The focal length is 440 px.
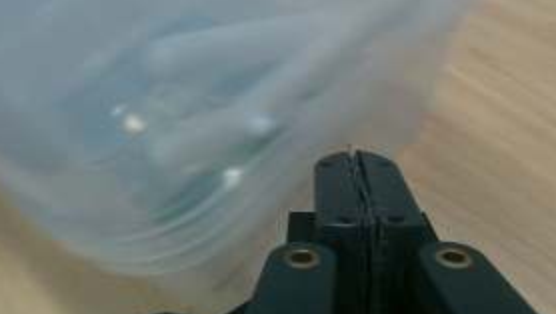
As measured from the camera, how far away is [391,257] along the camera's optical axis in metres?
0.080

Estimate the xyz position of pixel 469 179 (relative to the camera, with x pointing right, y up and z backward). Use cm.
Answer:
(10.2, -1.2, -22.3)

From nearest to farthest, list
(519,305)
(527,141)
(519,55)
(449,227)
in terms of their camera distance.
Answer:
(519,305) → (449,227) → (527,141) → (519,55)

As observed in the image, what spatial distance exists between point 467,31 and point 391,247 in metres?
0.246

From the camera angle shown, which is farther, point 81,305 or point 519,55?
point 519,55

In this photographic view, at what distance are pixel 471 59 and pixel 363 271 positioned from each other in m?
0.229

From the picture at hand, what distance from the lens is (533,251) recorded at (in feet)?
0.652

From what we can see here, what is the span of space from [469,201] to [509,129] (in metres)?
0.054

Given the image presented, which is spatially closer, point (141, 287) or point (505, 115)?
point (141, 287)

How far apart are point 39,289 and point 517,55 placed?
30.0 centimetres

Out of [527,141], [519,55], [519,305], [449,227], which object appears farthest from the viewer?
[519,55]

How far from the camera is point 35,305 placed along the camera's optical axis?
214 mm

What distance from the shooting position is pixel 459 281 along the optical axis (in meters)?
0.064

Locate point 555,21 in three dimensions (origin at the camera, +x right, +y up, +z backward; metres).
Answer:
(0.186, 0.091, -0.275)

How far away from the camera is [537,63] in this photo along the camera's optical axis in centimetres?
25.8

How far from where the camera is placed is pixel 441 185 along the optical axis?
22.3 centimetres

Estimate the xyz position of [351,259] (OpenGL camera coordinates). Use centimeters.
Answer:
(1.4, -1.9, -8.2)

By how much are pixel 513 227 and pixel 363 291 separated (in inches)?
6.29

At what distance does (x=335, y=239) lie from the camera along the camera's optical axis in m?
0.082

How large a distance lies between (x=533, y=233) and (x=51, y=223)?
0.245m

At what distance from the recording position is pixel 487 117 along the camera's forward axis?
0.242m

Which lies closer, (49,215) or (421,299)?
(421,299)

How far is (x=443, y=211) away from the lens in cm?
21.5
